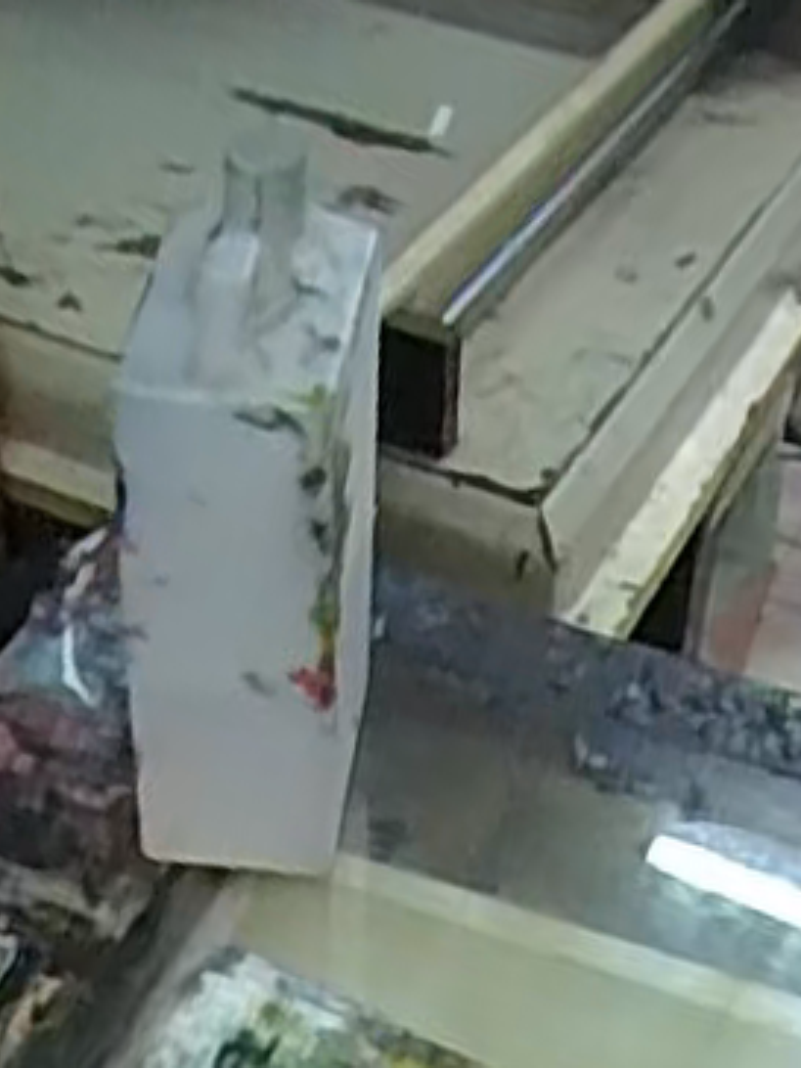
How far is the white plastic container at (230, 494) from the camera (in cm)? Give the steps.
Endpoints: (222, 199), (209, 867)
True span ≈ 20.0 cm
Span in pixels = √((222 - 209)² + (867 - 199)²) = 668 px
Focal length ≈ 1830 px
Depth = focal length × true span / span in pixels = 1830 × 20.0 / 668 = 54.8 cm
